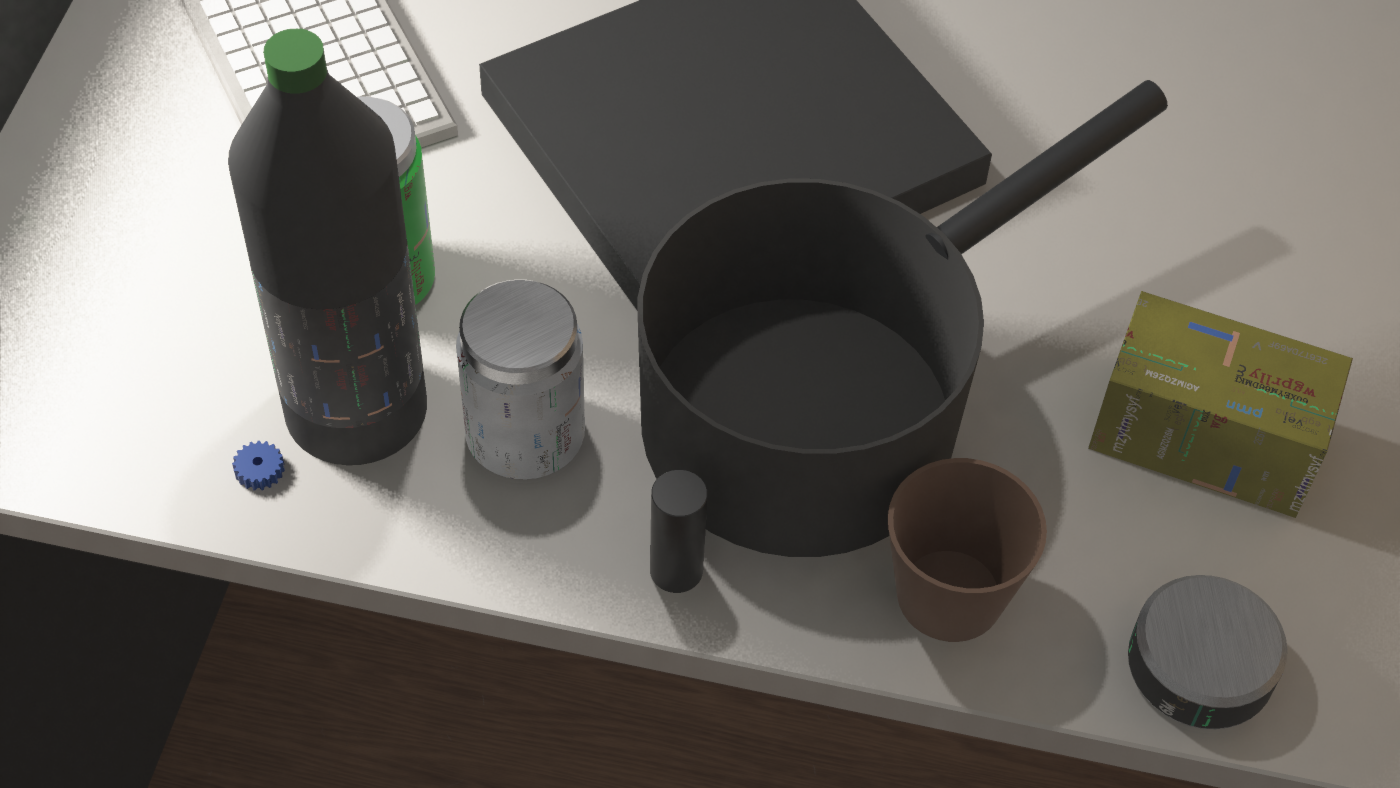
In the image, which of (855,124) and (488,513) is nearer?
(488,513)

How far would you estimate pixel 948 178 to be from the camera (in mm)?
1424

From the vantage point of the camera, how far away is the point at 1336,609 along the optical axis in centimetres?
127.3

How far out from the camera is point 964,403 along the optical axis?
49.23 inches

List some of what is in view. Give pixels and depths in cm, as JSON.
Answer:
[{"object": "jar", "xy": [521, 379], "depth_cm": 122.3}, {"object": "box", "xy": [1221, 404], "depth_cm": 126.6}]

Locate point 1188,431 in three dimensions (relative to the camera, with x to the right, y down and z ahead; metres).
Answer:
(0.290, 0.022, 1.283)

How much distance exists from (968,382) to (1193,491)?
0.612ft

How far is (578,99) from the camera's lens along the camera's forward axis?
4.749ft

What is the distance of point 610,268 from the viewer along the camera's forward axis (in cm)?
139.7

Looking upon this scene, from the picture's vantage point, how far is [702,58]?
1.473 metres

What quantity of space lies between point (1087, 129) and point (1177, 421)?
18.4 centimetres

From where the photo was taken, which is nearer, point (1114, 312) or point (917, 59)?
point (1114, 312)

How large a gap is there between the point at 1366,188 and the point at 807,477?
0.504m

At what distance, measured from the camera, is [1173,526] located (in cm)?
130.3

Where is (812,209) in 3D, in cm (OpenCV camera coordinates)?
(6.9, -11.3, 132.1)

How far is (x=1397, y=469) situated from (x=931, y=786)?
2.699 feet

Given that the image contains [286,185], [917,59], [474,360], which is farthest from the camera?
[917,59]

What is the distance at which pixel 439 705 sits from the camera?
2091 mm
